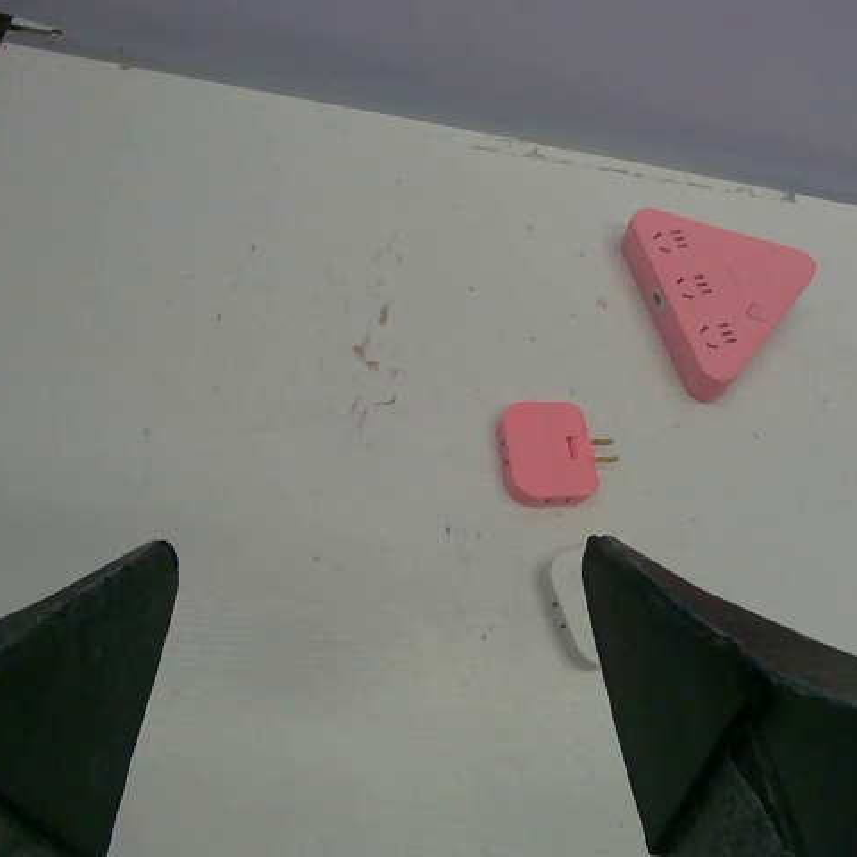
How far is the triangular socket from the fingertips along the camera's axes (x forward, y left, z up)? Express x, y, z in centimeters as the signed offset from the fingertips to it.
(33.0, -21.3, 11.4)

